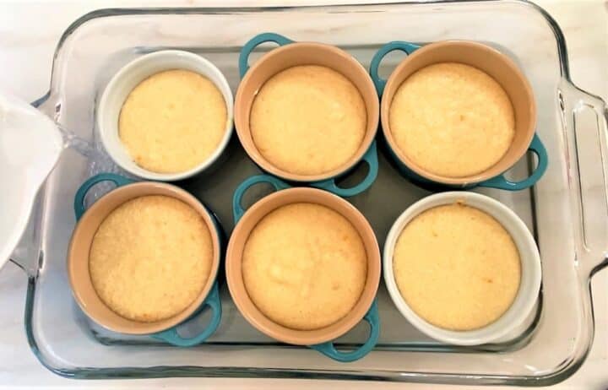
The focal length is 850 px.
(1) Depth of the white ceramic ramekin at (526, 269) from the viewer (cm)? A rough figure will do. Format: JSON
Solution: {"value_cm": 52}
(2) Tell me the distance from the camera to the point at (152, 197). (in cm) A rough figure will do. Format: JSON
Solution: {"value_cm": 54}
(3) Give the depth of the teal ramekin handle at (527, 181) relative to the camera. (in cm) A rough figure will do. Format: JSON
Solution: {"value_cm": 51}
